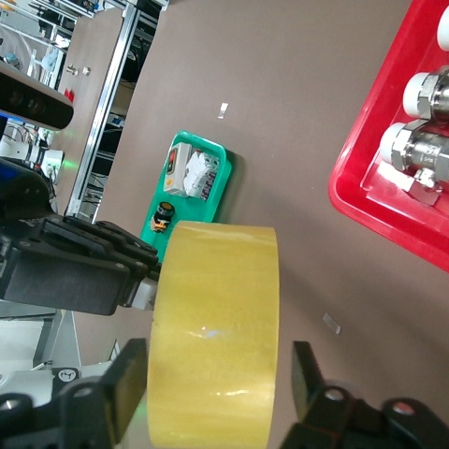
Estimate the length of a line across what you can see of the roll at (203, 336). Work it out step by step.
Physical span ≈ 5.0 cm
Edge pixels: (151, 333), (278, 341)
Span in the image = √((278 - 151)² + (341 - 333)²) = 127 px
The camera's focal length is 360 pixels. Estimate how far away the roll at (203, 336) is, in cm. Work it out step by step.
Depth = focal length · physical span / span in the image = 360 · 5.0 / 127 = 14.2 cm
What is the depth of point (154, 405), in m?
0.142
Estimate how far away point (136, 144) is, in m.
1.153
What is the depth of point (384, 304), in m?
0.364
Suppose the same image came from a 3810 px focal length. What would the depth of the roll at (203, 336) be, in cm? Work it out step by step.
Depth = focal length · physical span / span in the image = 3810 · 5.0 / 127 = 150.0 cm
